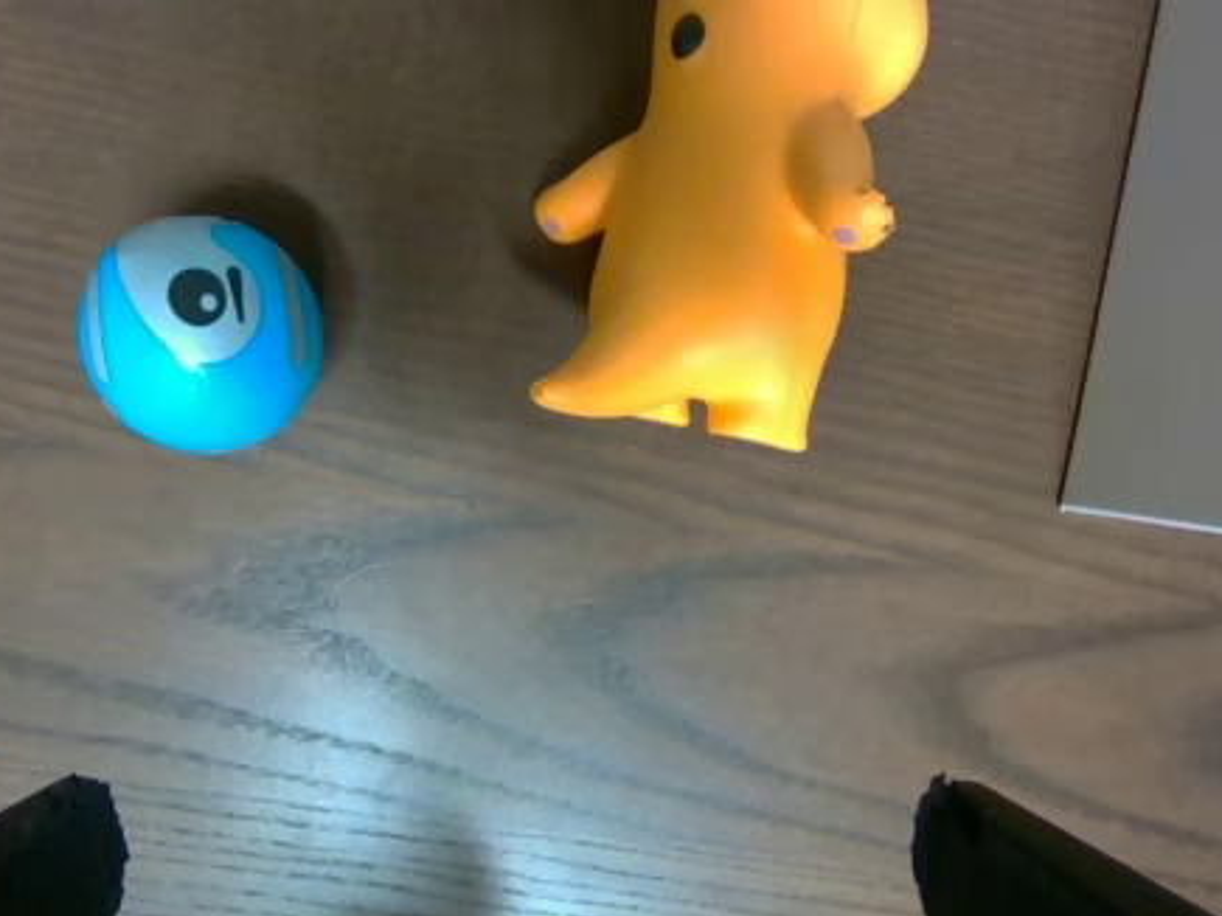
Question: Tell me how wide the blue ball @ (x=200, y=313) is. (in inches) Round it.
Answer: Just about 2 inches.

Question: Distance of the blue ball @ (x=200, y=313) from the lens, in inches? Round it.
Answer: 8 inches.

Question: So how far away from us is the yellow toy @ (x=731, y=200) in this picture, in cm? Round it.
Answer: Looks like 21 centimetres.

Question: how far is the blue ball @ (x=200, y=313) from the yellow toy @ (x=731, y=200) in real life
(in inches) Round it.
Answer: I get 5 inches.

